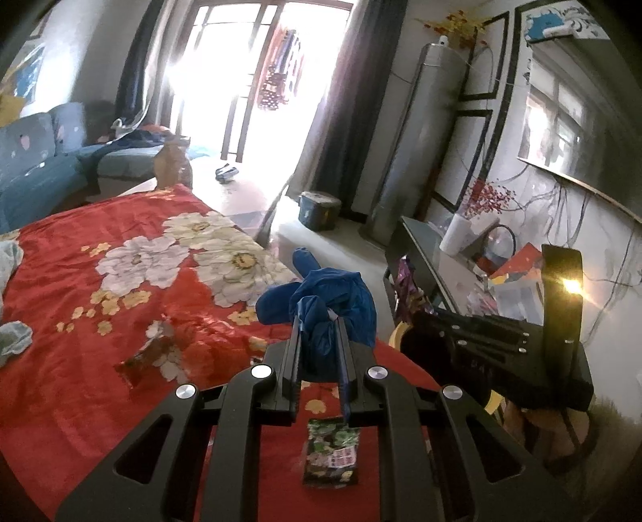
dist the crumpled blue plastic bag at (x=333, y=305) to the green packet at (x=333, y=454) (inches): 5.7
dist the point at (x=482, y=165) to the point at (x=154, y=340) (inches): 65.8
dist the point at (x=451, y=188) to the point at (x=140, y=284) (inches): 73.1
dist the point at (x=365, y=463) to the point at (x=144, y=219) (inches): 21.4
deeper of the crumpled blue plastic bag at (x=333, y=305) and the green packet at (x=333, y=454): green packet
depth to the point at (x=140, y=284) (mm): 276
